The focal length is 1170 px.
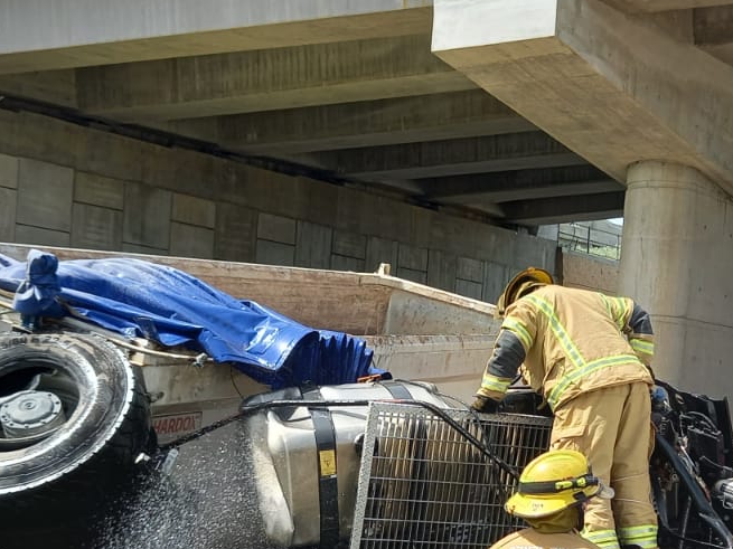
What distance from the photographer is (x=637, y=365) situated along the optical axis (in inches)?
188

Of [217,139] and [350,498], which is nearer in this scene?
[350,498]

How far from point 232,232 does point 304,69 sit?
623 cm

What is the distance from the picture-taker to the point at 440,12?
12277mm

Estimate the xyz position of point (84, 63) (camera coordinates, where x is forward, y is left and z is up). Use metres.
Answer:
(16.62, 3.86, 2.86)

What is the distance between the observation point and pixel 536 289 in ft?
17.0

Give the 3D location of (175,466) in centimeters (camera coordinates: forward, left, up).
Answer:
(499, 82, -83)

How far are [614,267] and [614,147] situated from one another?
17436mm

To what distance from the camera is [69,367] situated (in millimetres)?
4916

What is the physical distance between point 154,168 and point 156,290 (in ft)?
51.3

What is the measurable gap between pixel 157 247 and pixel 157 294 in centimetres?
1539

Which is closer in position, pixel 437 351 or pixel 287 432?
pixel 287 432

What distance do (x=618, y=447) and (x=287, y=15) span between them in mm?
9675

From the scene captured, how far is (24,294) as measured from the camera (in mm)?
5384

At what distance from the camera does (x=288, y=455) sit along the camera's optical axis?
191 inches

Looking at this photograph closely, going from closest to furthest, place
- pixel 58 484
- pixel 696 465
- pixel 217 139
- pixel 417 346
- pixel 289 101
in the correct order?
pixel 58 484 → pixel 696 465 → pixel 417 346 → pixel 289 101 → pixel 217 139

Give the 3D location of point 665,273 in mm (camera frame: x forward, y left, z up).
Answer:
(13756, -3538, 2)

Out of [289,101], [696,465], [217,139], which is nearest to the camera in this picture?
[696,465]

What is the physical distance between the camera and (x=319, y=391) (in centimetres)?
520

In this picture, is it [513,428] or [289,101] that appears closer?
[513,428]

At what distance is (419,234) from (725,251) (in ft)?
37.3

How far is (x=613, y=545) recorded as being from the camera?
4478 mm

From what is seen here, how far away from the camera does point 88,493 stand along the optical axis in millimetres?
4454
